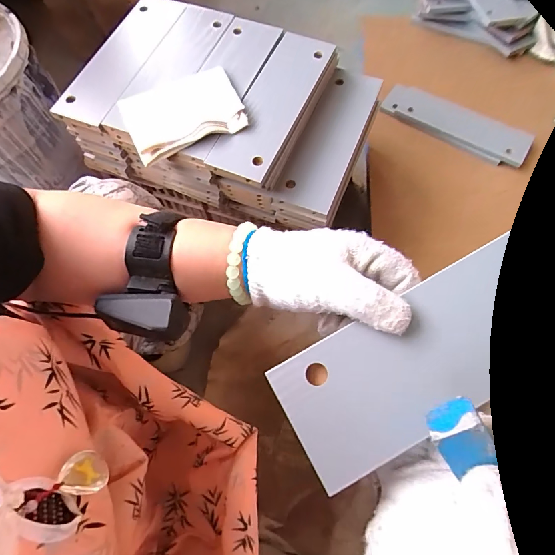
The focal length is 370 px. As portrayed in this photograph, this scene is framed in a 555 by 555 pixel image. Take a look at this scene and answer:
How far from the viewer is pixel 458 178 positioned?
734 millimetres

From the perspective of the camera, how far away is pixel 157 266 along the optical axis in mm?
285

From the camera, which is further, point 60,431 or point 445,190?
point 445,190

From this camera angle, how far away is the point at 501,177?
0.718 m

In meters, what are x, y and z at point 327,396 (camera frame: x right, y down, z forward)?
(0.032, 0.076, 0.241)

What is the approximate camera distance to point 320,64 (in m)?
0.563

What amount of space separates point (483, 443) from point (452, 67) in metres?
1.036

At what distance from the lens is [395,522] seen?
21.9 cm

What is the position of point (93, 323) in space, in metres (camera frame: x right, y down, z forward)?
(-0.177, 0.045, 0.360)

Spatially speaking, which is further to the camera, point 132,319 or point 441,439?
point 132,319

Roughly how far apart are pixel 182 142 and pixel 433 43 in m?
0.752

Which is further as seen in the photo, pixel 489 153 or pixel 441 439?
pixel 489 153

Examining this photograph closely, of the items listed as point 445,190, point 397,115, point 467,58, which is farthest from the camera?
point 467,58

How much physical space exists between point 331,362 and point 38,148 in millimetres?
687

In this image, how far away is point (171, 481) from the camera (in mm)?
445

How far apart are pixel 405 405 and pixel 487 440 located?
0.056 m

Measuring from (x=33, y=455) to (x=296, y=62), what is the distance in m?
0.594

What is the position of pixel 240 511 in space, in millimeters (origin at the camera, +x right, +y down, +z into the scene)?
(-34, 212, 339)

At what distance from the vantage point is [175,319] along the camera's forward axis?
0.904 ft

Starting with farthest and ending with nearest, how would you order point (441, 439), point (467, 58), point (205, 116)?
point (467, 58), point (205, 116), point (441, 439)

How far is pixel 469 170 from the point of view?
29.17 inches

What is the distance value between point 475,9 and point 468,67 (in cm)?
12.2

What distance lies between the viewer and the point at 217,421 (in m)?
0.377
